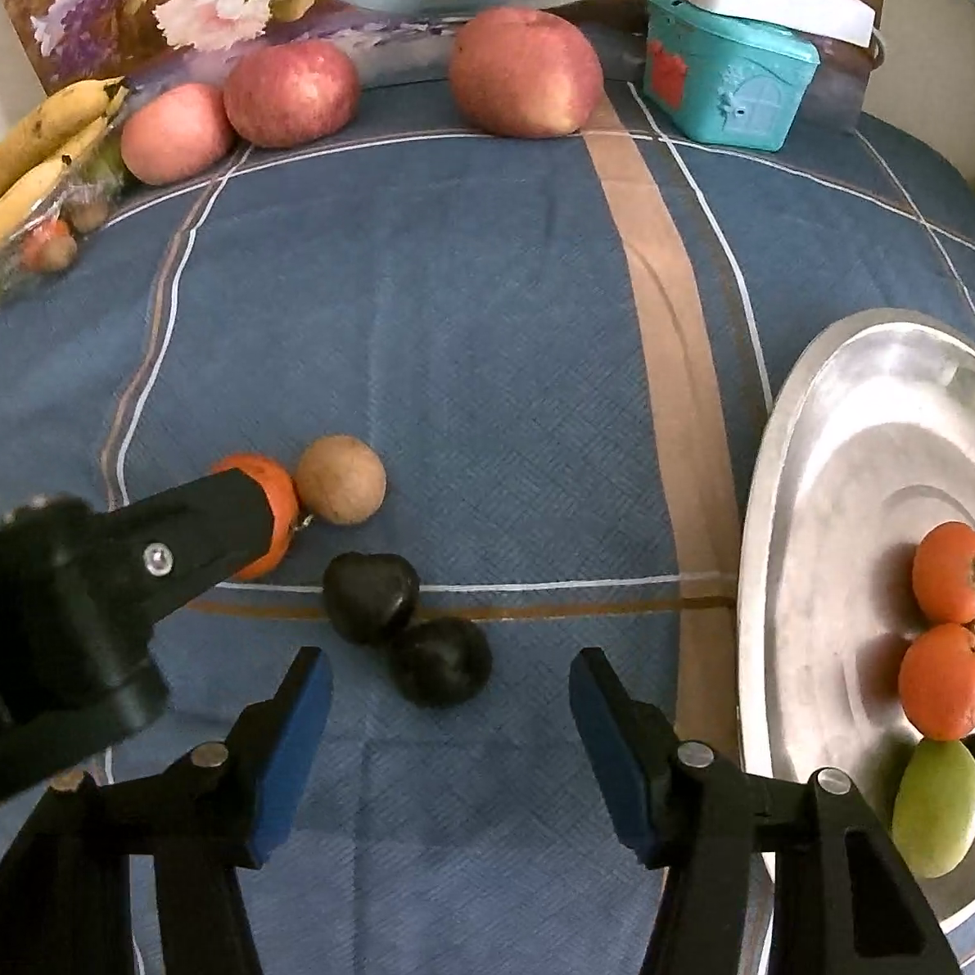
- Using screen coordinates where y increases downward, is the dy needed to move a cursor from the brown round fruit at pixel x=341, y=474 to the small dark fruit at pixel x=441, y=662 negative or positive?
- Positive
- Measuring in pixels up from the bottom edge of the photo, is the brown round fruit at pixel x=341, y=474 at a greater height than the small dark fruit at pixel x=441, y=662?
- Yes
